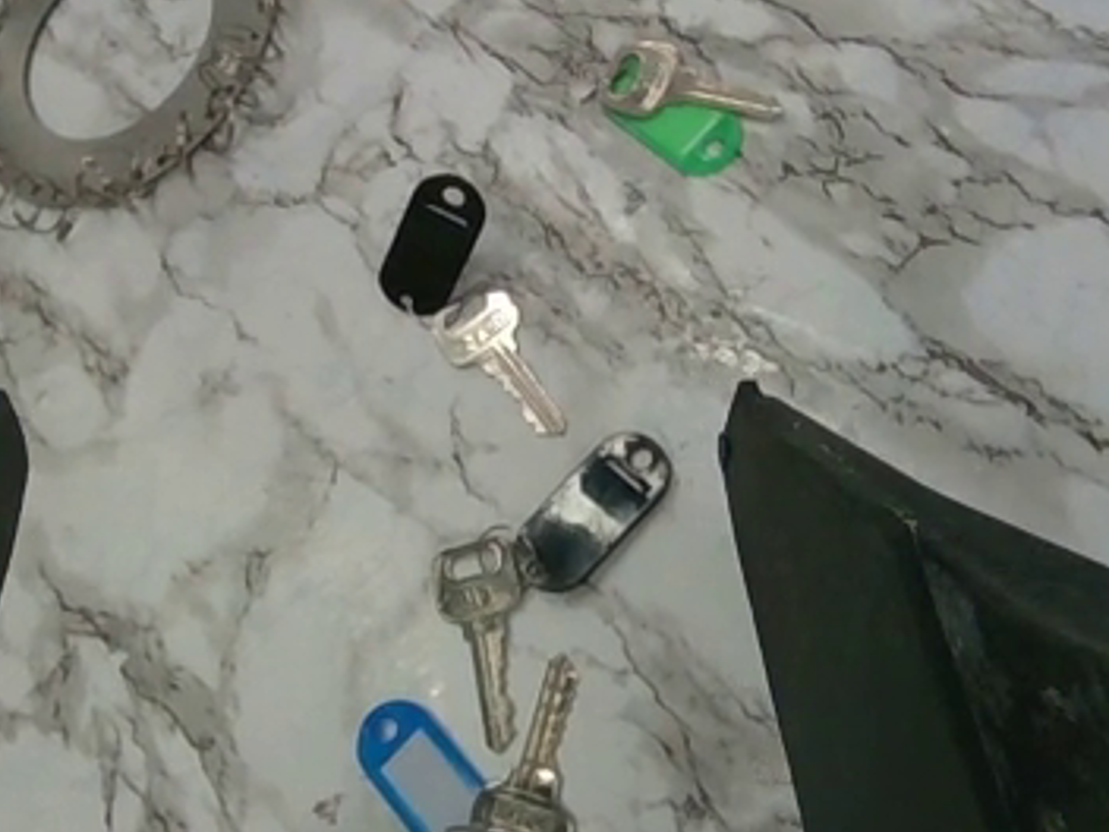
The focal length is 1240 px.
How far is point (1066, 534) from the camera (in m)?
0.276
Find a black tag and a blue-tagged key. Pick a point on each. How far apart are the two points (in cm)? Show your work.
Black tag: pixel (423, 266), depth: about 35.6 cm
Blue-tagged key: pixel (417, 764), depth: about 31.4 cm
Difference across the image: about 12.7 cm
Depth difference = 35.6 - 31.4 = 4.2 cm
Distance = sqrt(difference across the image^2 + depth difference^2) = sqrt(12.7^2 + 4.2^2) = 13.4 cm
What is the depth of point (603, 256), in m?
0.350
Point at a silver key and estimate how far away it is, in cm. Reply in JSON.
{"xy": [480, 329], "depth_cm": 35.7}
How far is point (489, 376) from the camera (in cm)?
35.1
